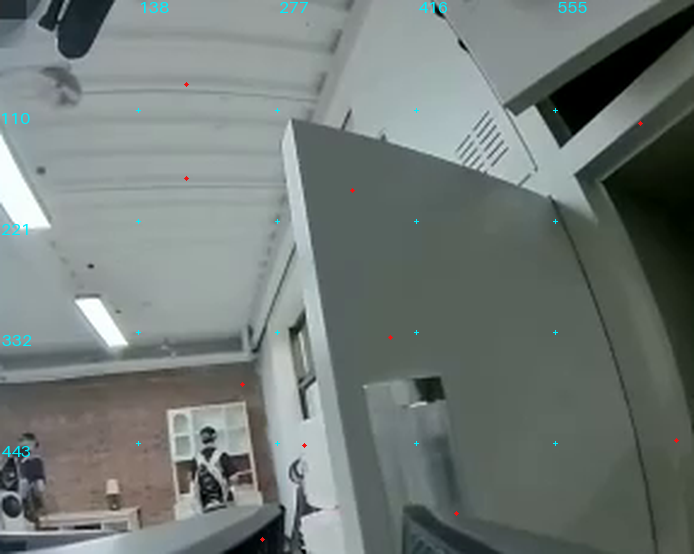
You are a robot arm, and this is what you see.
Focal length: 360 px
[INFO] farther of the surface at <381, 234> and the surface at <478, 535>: the surface at <381, 234>
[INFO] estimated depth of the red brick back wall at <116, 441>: 3.75 m
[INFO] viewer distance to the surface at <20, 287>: 2.63 m
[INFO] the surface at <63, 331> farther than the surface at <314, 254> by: 3.36 m
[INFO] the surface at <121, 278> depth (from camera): 3.00 m
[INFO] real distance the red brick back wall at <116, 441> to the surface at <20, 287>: 2.27 m
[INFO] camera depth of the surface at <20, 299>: 2.77 m
